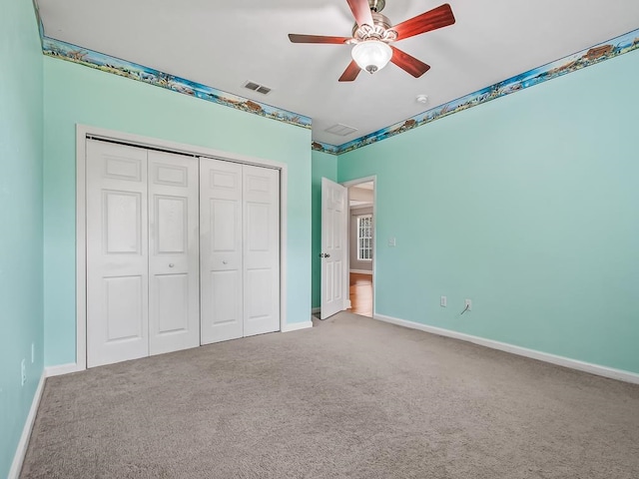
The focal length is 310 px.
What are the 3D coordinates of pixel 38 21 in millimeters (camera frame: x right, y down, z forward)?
(-2045, -1587, 2279)

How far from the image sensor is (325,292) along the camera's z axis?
4559 mm

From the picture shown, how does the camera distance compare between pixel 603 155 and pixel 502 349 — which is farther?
pixel 502 349

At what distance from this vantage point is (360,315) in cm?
476

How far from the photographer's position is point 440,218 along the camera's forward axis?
12.6 feet

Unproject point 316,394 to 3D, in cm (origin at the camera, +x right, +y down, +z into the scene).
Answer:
(-3, 112, 225)

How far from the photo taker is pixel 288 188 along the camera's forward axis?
3.96 m

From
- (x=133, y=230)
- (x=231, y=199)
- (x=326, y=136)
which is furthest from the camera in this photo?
(x=326, y=136)

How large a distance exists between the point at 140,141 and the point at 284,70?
1.52m

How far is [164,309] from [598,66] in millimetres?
4494

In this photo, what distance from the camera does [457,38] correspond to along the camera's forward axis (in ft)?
8.34

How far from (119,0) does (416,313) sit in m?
4.19

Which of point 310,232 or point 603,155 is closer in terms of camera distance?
point 603,155

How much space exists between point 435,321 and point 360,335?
960 millimetres

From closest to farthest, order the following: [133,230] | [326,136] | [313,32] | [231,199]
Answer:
[313,32] < [133,230] < [231,199] < [326,136]

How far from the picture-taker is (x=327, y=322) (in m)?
4.34

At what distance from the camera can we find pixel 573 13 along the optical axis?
2.27 metres

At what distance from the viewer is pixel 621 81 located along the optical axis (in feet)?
8.39

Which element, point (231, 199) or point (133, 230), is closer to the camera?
point (133, 230)

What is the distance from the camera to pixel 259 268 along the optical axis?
3.78 meters

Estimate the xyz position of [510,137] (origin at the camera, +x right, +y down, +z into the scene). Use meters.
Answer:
(1.96, -1.05, 3.21)

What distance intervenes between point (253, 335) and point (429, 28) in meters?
3.34

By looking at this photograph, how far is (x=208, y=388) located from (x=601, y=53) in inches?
165
